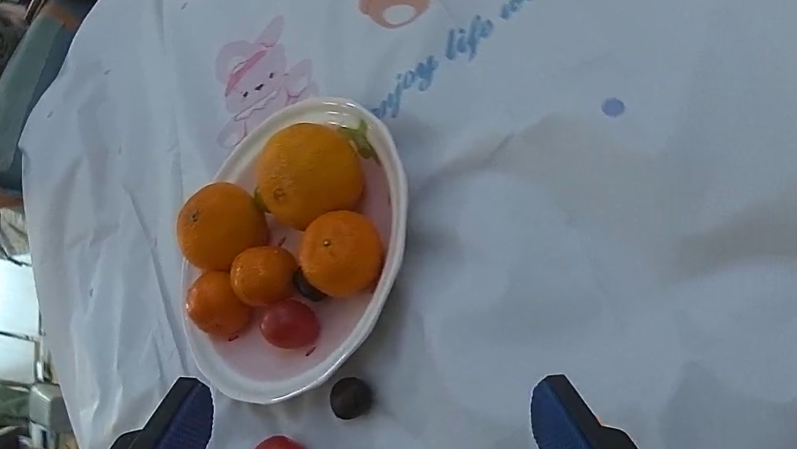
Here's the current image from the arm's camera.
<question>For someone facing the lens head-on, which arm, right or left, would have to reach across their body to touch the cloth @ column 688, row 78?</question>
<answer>right</answer>
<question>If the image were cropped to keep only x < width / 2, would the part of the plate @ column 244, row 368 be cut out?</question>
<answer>no</answer>
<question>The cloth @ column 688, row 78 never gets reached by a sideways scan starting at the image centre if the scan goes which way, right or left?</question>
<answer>left</answer>
